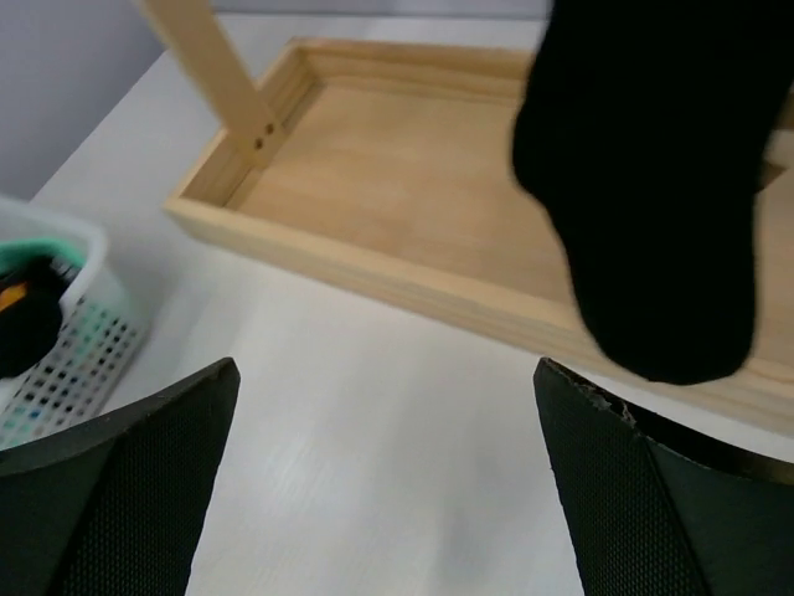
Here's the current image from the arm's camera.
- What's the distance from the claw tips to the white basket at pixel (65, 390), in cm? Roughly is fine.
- 33 centimeters
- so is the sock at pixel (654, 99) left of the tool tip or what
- no
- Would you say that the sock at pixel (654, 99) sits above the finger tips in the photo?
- yes
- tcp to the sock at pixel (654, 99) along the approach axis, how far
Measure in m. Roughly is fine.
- 0.07 meters
